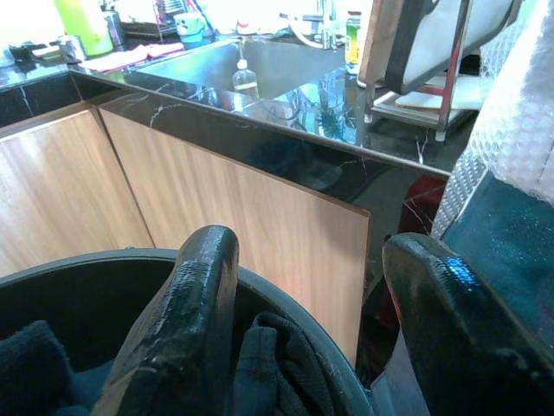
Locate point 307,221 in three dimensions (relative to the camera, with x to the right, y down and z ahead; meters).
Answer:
(0.054, 0.027, 0.660)

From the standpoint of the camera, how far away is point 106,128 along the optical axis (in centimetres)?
115.9

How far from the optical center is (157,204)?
1198 mm

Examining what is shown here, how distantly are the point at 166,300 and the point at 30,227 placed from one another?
1.302 m

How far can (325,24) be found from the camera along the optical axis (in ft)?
2.912

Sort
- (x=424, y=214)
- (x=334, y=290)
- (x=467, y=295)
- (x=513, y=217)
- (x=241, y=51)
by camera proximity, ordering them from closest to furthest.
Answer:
(x=467, y=295) → (x=513, y=217) → (x=424, y=214) → (x=334, y=290) → (x=241, y=51)

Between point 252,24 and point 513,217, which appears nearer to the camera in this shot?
point 513,217

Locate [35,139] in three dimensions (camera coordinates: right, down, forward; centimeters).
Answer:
(-72.4, -20.3, 103.5)

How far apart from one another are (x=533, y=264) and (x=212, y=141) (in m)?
0.612

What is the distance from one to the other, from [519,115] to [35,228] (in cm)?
130.7

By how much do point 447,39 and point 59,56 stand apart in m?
1.276

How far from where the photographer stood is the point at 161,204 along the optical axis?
117.6 cm

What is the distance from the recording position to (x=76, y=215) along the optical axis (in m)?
1.209

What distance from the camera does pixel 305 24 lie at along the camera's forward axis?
1.018 metres

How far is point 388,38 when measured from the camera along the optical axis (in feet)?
1.290

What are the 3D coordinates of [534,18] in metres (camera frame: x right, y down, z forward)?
(0.154, -0.114, 0.210)

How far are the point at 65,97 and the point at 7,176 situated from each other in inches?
11.32

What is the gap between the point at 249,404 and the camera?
145 mm

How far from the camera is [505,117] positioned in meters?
0.239

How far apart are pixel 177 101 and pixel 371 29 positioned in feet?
1.573

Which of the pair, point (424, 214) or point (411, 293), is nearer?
point (411, 293)

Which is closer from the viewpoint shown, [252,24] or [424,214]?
[424,214]

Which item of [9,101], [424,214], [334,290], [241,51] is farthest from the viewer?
[241,51]
